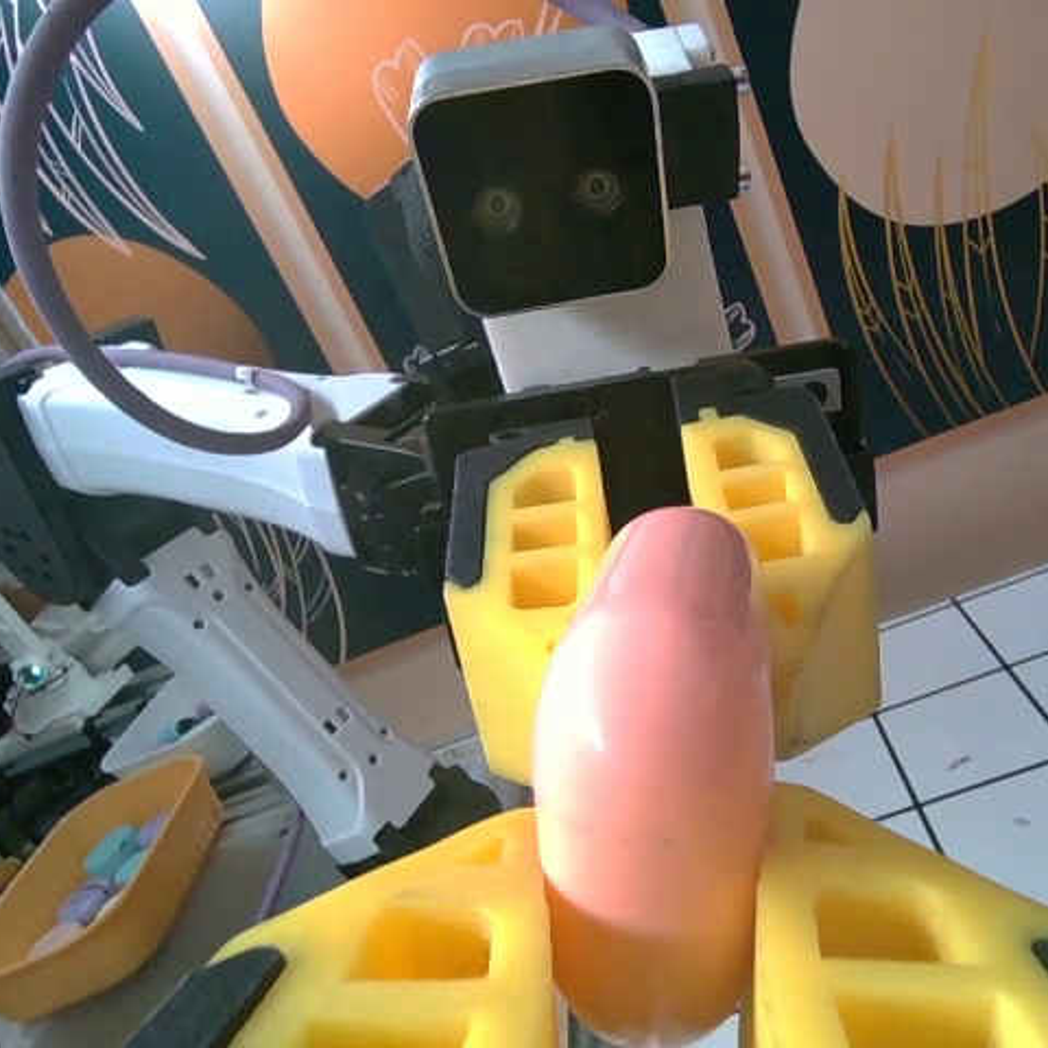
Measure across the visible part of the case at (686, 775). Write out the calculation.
Real span ≈ 2.1 cm
Endpoints: (533, 775), (773, 775)
Span in the image = 773 − 533 = 240 px
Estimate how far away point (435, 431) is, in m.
0.179
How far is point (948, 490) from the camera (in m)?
0.761
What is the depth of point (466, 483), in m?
0.152
